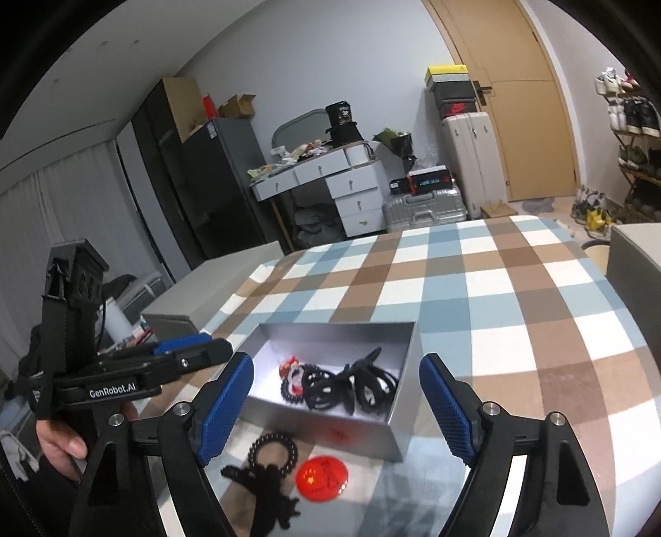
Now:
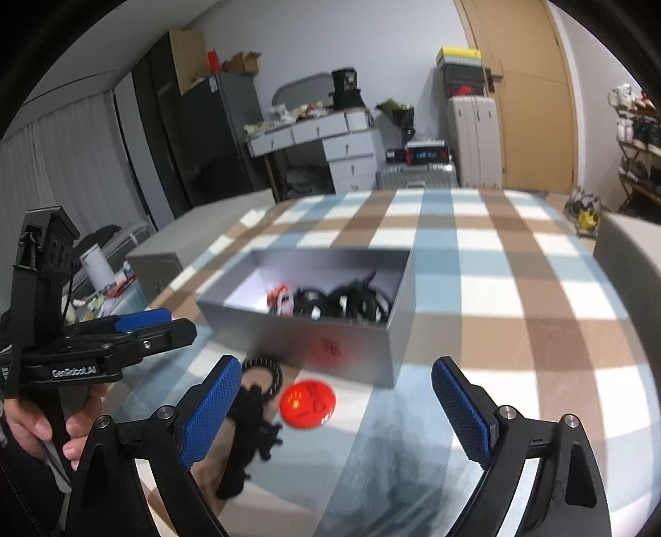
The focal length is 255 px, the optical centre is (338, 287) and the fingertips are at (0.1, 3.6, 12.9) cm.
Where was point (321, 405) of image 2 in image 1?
[334, 481]
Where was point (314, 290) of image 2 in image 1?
[322, 370]
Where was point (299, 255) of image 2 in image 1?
[306, 330]
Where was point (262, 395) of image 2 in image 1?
[279, 472]
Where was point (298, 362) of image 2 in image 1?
[312, 438]
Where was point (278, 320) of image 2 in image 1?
[289, 409]
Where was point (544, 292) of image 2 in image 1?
[558, 335]
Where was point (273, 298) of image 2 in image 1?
[285, 370]
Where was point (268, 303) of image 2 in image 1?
[280, 376]
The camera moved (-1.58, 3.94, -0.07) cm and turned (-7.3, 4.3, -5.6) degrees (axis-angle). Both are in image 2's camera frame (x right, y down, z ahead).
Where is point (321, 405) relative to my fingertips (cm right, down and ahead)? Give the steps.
Match in image 1: (334, 481)
Lens distortion: too large to triangulate
Estimated depth ≈ 17.1 cm
Right of the camera ≈ -1.2 cm
Down from the camera ≈ 8.6 cm
Offset = (right, down, depth) - fingertips = (-1.2, 8.6, 17.1) - (0.1, 3.6, 12.9) = (-1.3, 5.0, 4.2) cm
Between the fingers? no
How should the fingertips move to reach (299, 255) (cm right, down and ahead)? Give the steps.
Match in image 1: (306, 330)
Lens distortion: small
With the camera's turn undone = (306, 330) rotated by (7.3, -4.3, 5.6) degrees = (284, 293)
Parallax in y = 293 - 255 = 38 px
Pixels from centre = 293 - 287 = 6 px
Depth = (focal length · move down - pixels from centre · move ahead) / parallax = (255 · 3.94 - 6 · (-0.07)) / 38 = (1004.7 - (-0.42)) / 38 = 1005.12 / 38 = 26.5 cm
Right of the camera = (x - centre x) · depth / focal length = (299 - 338) · 26.5 / 255 = -4.1 cm
Down from the camera = (y - centre y) · depth / focal length = (255 - 287) · 26.5 / 255 = -3.3 cm
Offset = (right, down, depth) - fingertips = (-4.1, -3.3, 26.5) - (0.1, 3.6, 12.9) = (-4.2, -6.9, 13.6) cm
Between the fingers? no
